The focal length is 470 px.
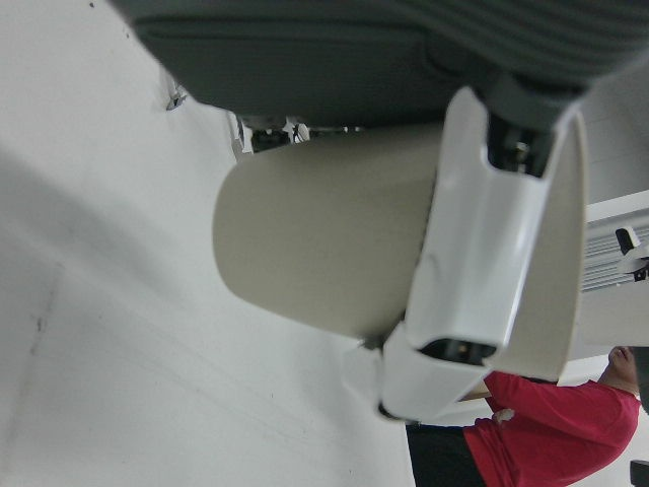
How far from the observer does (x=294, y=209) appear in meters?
0.12

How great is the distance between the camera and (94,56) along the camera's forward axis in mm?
329

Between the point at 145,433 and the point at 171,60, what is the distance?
25.9cm

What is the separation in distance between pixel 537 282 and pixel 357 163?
49mm

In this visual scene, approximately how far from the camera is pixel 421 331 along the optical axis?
0.09m

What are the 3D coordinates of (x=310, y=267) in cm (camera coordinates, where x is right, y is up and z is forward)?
(-0.4, -0.7, 11.9)

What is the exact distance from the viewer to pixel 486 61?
74 mm

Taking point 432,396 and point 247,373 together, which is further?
point 247,373

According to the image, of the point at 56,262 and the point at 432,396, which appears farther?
the point at 56,262

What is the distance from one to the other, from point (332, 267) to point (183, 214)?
29.8cm

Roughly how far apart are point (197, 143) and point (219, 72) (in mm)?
379

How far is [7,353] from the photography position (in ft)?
0.69

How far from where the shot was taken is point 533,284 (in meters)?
0.10

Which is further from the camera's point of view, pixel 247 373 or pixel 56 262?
pixel 247 373

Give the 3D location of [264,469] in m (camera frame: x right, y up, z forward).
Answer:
(-0.054, -0.197, 0.405)

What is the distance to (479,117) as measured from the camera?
7.6cm

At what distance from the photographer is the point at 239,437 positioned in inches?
14.98

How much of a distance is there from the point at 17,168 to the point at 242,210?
17.9 cm

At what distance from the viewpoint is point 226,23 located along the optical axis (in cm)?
7.5

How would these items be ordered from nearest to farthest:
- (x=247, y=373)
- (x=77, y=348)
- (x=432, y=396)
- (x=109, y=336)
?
(x=432, y=396), (x=77, y=348), (x=109, y=336), (x=247, y=373)

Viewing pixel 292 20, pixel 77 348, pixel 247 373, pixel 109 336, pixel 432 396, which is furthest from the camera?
pixel 247 373

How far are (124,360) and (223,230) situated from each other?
188 mm

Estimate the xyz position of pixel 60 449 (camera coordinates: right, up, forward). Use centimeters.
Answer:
(-12.8, -10.0, 22.5)
